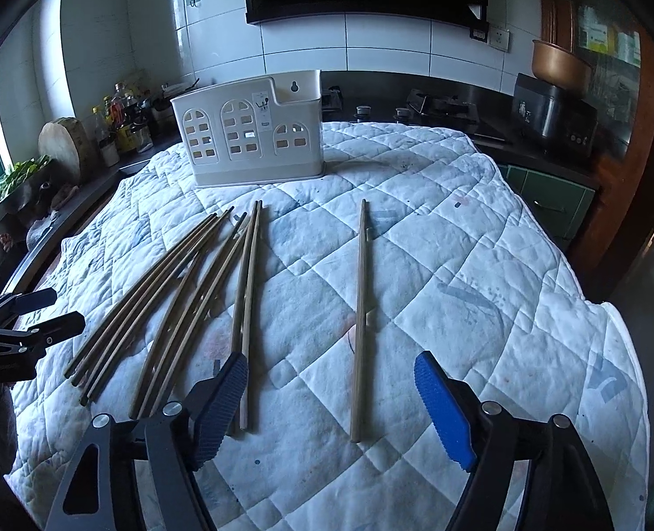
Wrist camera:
The white plastic utensil holder near (x=251, y=131) has a depth from the camera of 29.2 centimetres.
Of the surface at (x=473, y=188) and the surface at (x=402, y=219), the camera is farther from the surface at (x=473, y=188).
Of the surface at (x=462, y=225) and the surface at (x=105, y=228), the camera is closer to the surface at (x=462, y=225).
Between the surface at (x=330, y=198) and the surface at (x=502, y=276), the one more in the foreground is the surface at (x=502, y=276).
The estimated depth of the surface at (x=313, y=273) from the camera is 21.9 centimetres.
The distance from the surface at (x=462, y=225) to the white plastic utensil holder near (x=251, y=131) is 26.5 centimetres.
